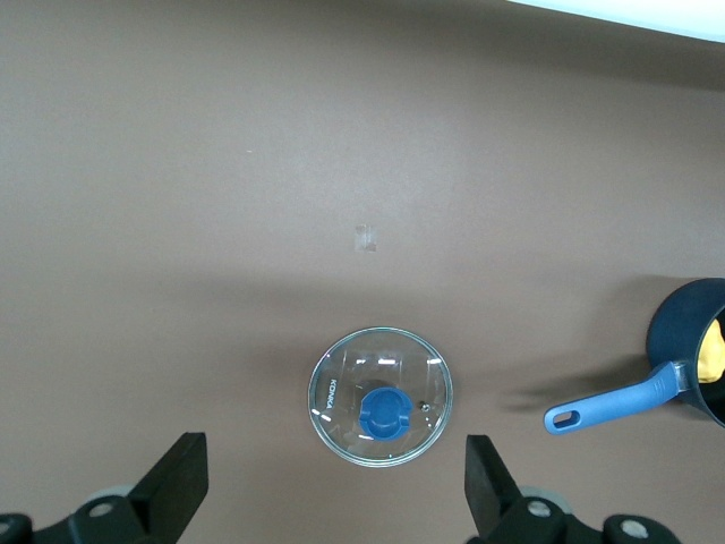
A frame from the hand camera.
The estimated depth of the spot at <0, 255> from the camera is 0.477 m.
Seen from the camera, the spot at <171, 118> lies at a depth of 0.472 m.
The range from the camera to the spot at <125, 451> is 0.509 m.
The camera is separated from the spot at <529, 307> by 0.520 m.
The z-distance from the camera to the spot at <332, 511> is 0.533 m.
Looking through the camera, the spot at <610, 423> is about 0.542 m away.
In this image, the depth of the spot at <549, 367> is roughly 0.530 m.
